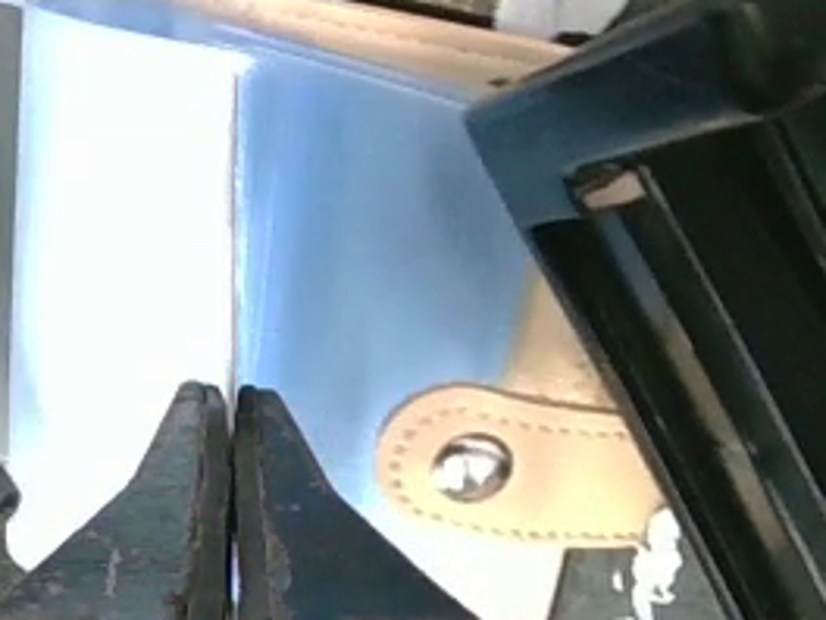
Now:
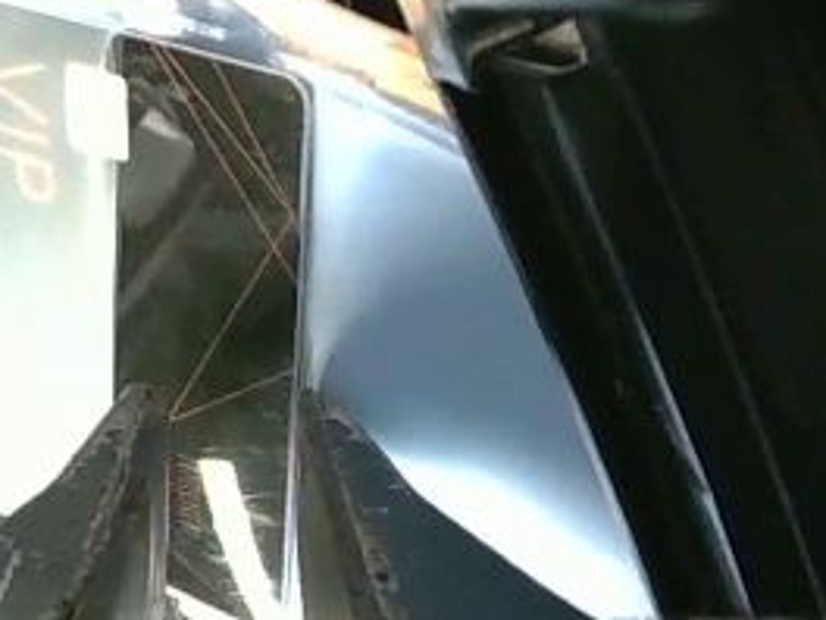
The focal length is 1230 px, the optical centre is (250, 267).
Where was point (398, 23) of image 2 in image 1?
hidden
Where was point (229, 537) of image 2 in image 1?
hidden
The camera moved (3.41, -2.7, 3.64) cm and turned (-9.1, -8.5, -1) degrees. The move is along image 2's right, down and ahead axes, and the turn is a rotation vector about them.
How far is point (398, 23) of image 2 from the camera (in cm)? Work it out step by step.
In image 1: hidden, so can't triangulate
Depth by eye ~ 12.8 cm
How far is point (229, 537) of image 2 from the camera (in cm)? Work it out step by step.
In image 1: hidden, so can't triangulate
Depth by eye ~ 17.4 cm
